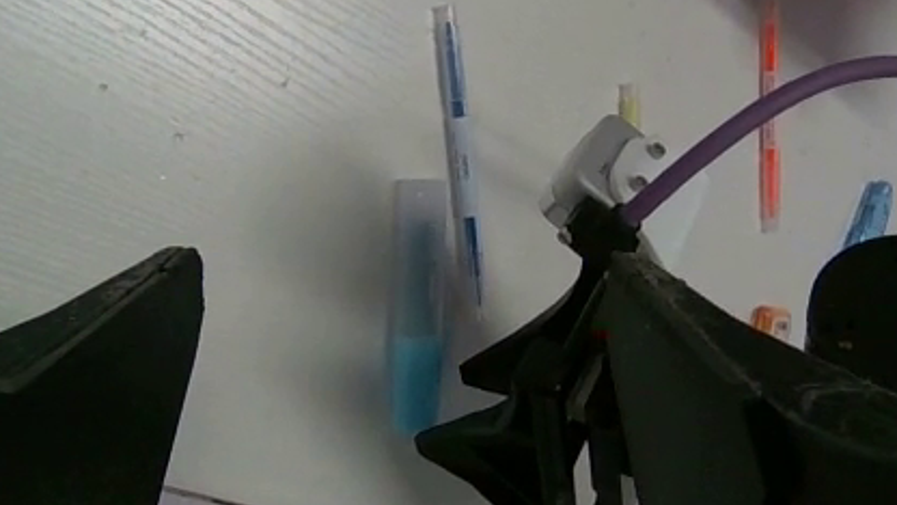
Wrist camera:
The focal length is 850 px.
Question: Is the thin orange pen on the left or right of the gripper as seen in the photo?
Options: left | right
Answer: right

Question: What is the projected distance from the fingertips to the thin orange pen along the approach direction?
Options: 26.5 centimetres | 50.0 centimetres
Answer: 26.5 centimetres

